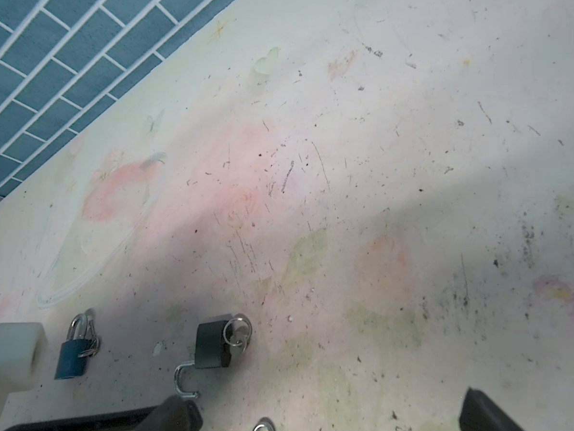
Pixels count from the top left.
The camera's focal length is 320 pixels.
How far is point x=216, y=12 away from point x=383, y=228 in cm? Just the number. 43.8
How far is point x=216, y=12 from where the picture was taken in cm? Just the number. 49.9
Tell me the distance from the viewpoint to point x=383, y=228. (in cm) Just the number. 21.3
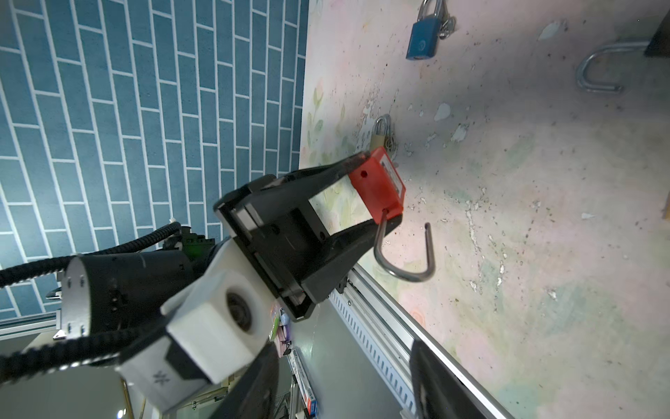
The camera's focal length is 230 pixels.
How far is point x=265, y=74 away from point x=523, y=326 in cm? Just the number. 73.7
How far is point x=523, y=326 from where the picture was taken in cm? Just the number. 21.0
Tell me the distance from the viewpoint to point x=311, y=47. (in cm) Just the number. 58.7
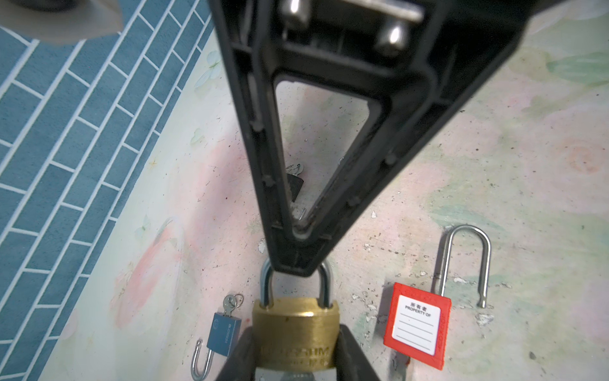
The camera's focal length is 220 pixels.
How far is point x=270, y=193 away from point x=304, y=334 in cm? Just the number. 5.3
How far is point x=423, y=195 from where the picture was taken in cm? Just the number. 21.0
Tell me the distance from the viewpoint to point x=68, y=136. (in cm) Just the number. 40.3
